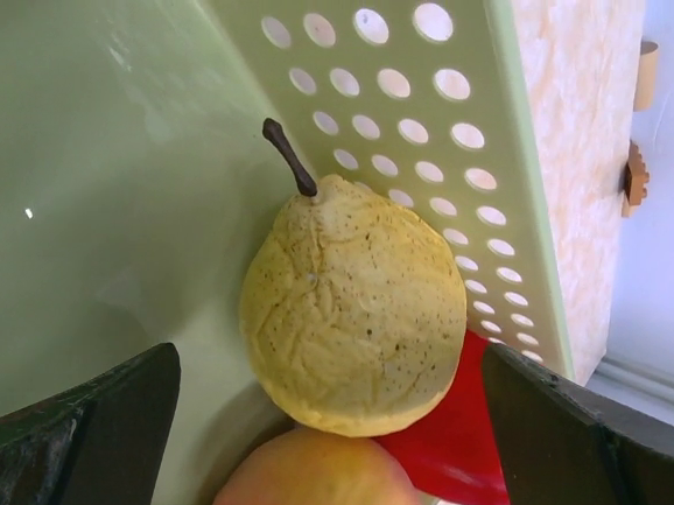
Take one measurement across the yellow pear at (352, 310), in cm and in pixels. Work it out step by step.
Real size ≈ 7.4 cm
Endpoints: (335, 434), (370, 189)
Apparent size = √((370 - 335)² + (434 - 189)²) = 247 px
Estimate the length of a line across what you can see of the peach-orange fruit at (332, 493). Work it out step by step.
Real size ≈ 7.2 cm
Endpoints: (218, 493), (420, 493)
Apparent size = 420 - 218 = 202 px
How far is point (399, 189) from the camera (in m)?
0.164
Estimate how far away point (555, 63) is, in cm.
29.4
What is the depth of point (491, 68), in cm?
10.7
